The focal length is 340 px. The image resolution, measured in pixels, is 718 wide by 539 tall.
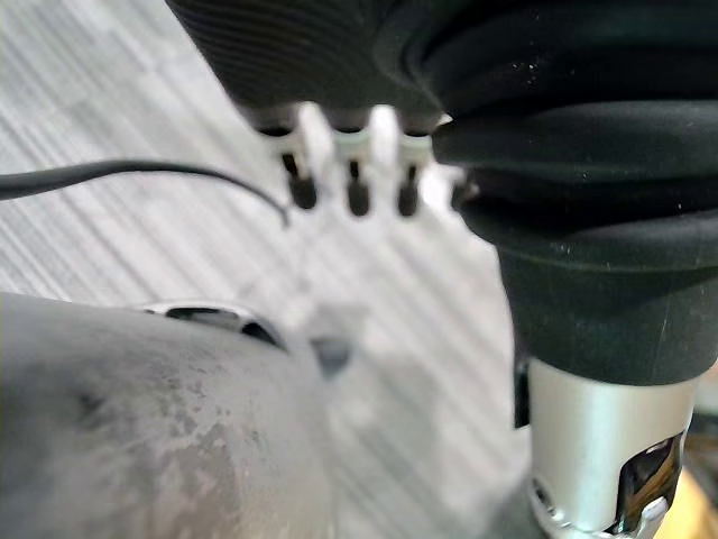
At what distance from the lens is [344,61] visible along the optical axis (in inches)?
3.18

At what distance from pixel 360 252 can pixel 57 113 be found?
52.1 cm

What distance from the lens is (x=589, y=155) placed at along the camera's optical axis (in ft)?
0.17

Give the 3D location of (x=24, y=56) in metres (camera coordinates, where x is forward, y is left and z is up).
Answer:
(0.519, 0.545, 0.349)

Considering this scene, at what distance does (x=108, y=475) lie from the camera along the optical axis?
0.08 m

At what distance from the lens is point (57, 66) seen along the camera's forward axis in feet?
1.74

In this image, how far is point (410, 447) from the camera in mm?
590

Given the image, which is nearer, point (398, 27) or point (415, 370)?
point (398, 27)

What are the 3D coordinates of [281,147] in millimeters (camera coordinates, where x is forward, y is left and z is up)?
(151, 39, 58)

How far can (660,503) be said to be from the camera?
7.6 centimetres

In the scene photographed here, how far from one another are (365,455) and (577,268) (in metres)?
0.59

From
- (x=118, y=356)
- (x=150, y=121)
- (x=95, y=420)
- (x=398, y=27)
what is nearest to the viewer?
(x=398, y=27)

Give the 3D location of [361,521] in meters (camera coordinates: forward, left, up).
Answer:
(0.546, 0.012, -0.392)

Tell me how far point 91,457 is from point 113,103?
2.199ft

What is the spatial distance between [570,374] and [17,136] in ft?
2.45

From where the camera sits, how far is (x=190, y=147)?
22.90 inches

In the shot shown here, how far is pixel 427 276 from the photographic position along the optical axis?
66.5 cm

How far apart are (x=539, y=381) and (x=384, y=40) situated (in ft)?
0.27

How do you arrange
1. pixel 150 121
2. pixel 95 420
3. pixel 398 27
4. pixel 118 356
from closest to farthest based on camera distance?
pixel 398 27
pixel 95 420
pixel 118 356
pixel 150 121

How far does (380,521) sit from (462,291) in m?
0.43

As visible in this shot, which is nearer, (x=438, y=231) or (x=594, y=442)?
(x=594, y=442)

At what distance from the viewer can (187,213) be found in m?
0.56

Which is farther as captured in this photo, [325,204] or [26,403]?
[325,204]
